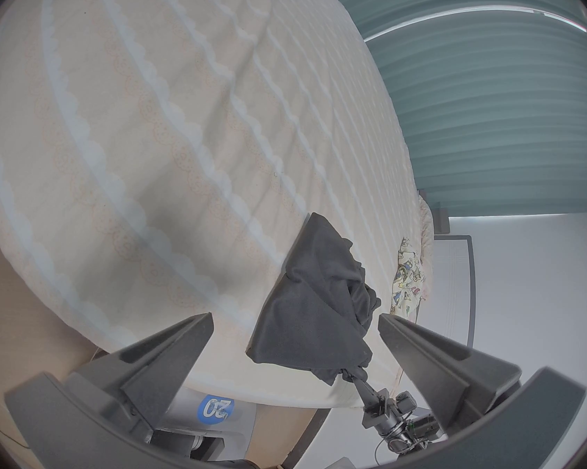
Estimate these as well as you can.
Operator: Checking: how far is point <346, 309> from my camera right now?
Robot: 277 millimetres.
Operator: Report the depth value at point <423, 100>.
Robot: 973 millimetres.
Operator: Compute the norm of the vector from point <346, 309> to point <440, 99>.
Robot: 1630 millimetres.
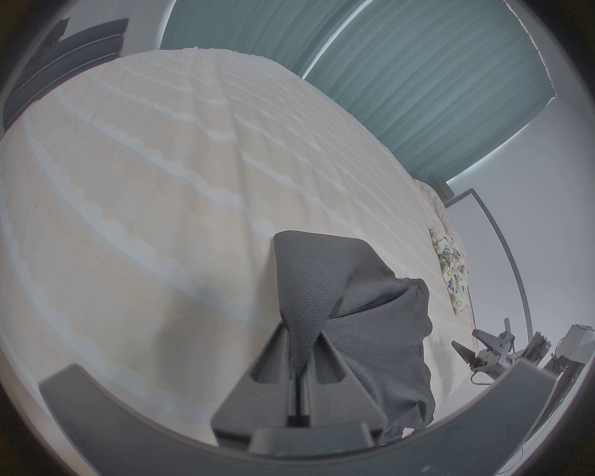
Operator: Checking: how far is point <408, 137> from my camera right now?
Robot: 1168 millimetres.
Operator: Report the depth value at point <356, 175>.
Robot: 336 millimetres.
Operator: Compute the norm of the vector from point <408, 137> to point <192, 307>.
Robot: 1845 millimetres.
